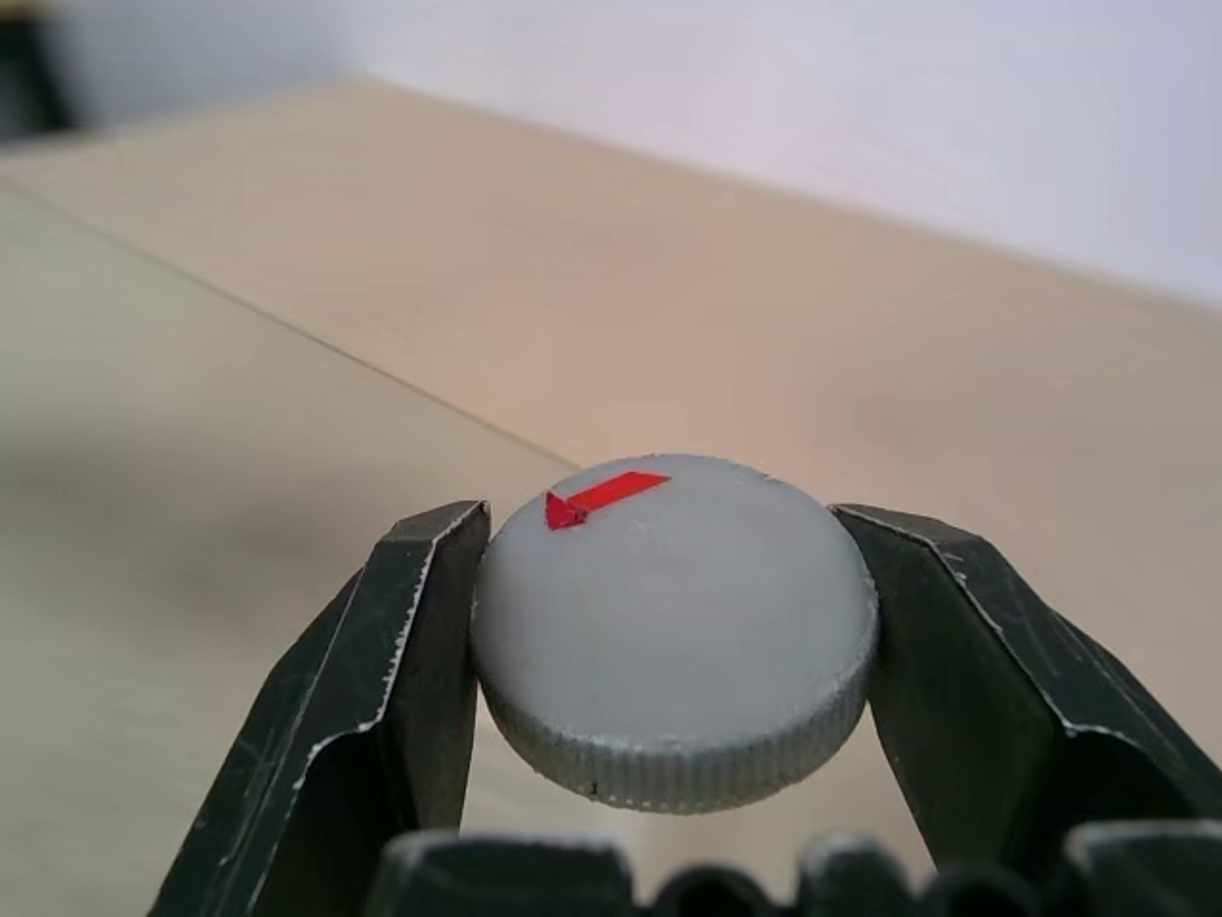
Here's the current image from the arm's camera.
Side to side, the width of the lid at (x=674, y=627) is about 0.04 m.
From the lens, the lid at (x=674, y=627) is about 0.08 m away.
